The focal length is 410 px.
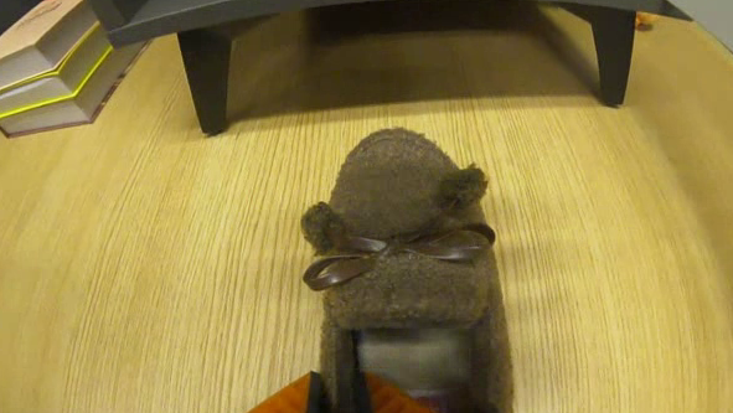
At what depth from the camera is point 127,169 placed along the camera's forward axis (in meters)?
0.256

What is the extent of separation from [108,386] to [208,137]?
0.643 ft

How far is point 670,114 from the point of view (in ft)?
0.808

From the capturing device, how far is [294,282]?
0.632 ft

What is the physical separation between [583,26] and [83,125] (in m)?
0.495

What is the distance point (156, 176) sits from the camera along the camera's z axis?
24.7cm

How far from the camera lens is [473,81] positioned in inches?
10.96

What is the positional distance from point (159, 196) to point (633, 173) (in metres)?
0.301

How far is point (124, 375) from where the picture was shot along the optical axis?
6.47 inches

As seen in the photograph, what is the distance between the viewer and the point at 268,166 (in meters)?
0.242

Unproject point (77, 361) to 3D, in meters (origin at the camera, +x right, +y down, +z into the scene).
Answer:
(-0.159, 0.100, 0.169)

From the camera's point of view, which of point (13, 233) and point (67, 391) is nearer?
point (67, 391)

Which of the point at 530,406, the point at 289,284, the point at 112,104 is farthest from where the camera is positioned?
the point at 112,104

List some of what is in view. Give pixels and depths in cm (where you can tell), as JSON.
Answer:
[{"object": "wooden floor", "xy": [84, 273], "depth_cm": 20.4}, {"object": "brown fuzzy slipper", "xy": [404, 249]}]

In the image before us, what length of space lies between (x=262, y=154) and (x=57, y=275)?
6.57 inches

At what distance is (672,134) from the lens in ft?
0.765

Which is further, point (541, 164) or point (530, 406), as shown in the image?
point (541, 164)

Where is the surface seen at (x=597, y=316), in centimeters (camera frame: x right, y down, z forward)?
(11.2, 5.9, 16.7)
